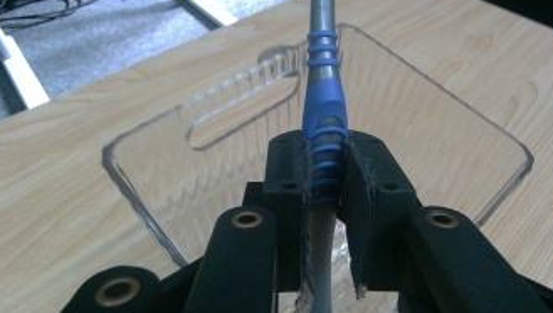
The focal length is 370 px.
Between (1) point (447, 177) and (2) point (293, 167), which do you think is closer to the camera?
(2) point (293, 167)

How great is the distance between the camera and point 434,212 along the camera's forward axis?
7.3cm

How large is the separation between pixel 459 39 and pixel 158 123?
0.344m

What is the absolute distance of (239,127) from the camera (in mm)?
145

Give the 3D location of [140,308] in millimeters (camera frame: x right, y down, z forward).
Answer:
(-20, 23, 55)

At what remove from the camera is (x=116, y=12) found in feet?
5.075

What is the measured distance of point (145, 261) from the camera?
20.8cm

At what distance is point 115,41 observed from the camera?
140.5 centimetres

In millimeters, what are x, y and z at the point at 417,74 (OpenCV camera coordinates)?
(56, -32, 143)

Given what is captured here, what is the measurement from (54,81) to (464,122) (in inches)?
55.35

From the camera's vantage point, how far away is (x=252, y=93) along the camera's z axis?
0.454 ft

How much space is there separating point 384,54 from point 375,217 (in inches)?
3.67

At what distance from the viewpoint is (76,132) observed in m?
0.275

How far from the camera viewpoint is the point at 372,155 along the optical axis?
92mm

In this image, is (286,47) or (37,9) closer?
(286,47)

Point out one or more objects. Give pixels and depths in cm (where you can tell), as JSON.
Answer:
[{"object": "clear plastic tray", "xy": [471, 130]}, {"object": "blue ribbed grip", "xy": [323, 130], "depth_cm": 10.7}]

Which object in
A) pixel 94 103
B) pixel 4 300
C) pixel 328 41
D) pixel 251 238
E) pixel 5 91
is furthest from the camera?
pixel 5 91

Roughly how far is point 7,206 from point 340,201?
0.748 feet
